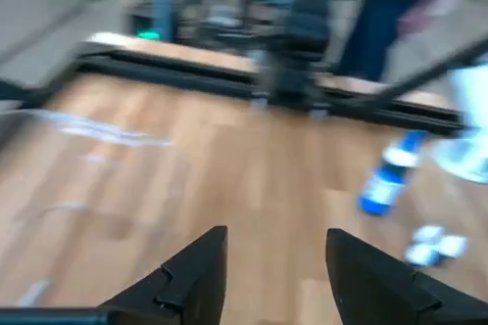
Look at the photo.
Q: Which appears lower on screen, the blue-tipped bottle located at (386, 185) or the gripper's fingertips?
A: the gripper's fingertips
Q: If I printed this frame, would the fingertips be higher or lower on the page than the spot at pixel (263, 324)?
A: higher
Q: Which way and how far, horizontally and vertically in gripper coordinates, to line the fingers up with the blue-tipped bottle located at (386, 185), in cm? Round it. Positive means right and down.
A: 15, 8
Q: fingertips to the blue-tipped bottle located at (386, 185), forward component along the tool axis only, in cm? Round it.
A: 28
